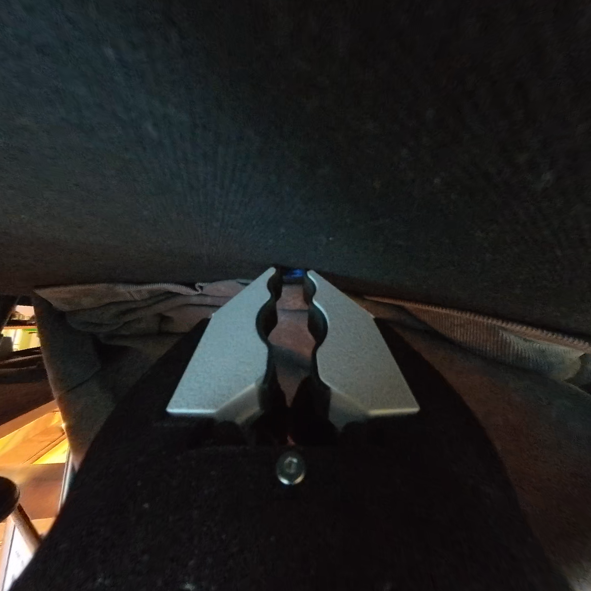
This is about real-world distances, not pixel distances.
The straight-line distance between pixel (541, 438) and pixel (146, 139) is 23.0 cm.
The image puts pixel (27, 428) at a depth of 386.3 cm.
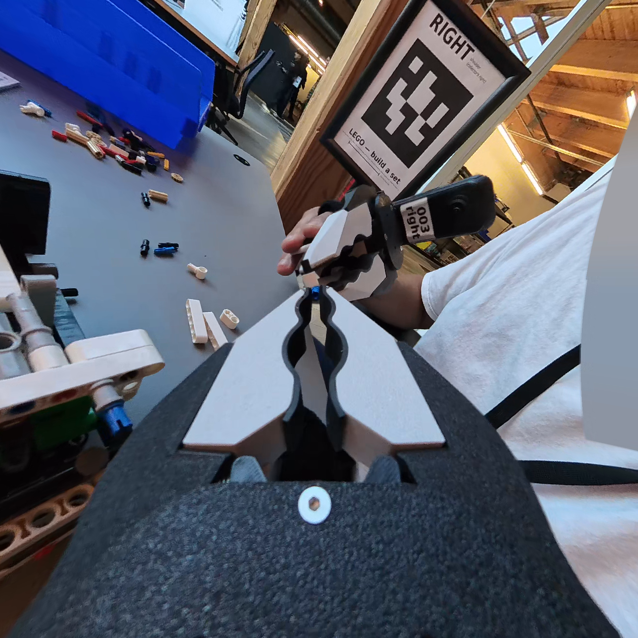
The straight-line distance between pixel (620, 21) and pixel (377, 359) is 556.6 cm.
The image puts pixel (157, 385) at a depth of 15.3 cm.
